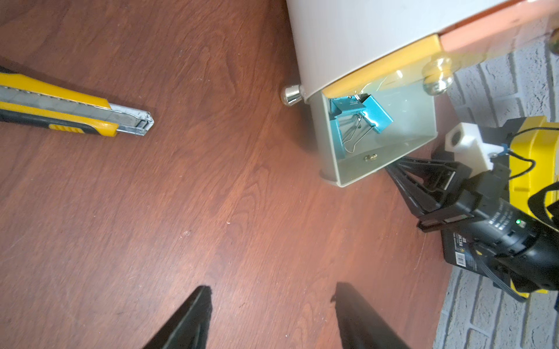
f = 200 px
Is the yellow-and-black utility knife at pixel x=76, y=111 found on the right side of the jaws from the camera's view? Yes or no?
no

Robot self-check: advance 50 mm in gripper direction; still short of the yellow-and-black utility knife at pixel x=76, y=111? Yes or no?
yes

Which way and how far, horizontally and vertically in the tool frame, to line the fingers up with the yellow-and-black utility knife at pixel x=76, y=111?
left: 149 mm and up: 64 mm

